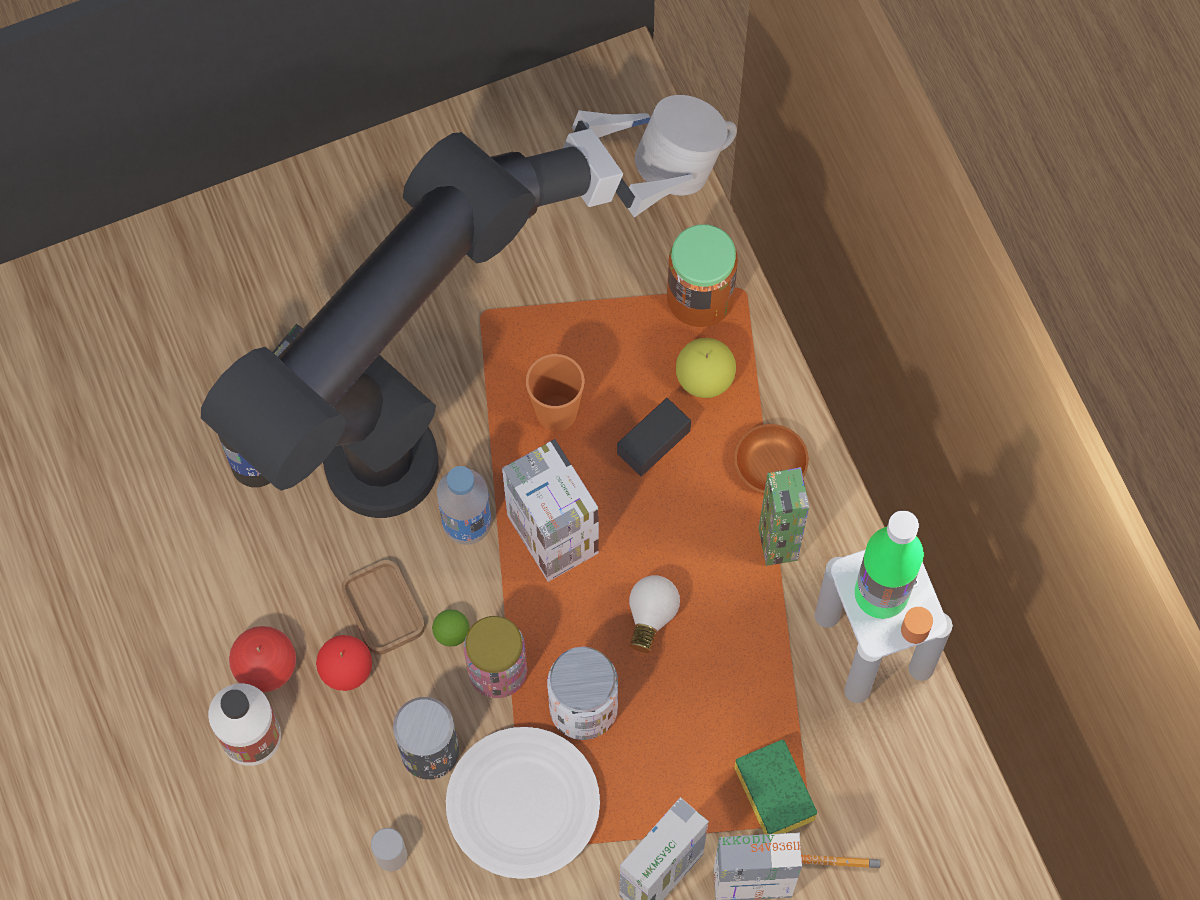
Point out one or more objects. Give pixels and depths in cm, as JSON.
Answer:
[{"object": "jar", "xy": [702, 275], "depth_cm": 313.4}, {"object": "bottle", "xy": [889, 567], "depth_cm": 280.3}]

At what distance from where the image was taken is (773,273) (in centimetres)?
395.8

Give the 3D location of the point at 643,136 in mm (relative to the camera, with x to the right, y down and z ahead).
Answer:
(52, -371, 3221)

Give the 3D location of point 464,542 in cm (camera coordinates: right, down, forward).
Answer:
(-15.7, 10.7, 315.6)

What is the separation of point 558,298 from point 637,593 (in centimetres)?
40.1

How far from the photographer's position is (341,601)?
3141 mm

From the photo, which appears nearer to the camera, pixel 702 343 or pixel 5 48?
pixel 5 48

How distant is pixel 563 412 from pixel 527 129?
415mm

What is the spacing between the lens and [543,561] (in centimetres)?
309.6

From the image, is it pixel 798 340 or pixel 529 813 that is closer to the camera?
pixel 529 813

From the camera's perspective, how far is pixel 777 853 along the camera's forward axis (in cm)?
286.4

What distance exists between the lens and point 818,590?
10.314 ft

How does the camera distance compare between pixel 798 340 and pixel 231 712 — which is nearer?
pixel 231 712

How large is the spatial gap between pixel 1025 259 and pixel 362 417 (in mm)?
1649

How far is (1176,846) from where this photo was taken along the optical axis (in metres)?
3.073

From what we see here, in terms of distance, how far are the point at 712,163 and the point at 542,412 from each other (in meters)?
0.362

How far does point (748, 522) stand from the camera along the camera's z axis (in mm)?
3171

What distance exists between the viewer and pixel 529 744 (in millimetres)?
3067
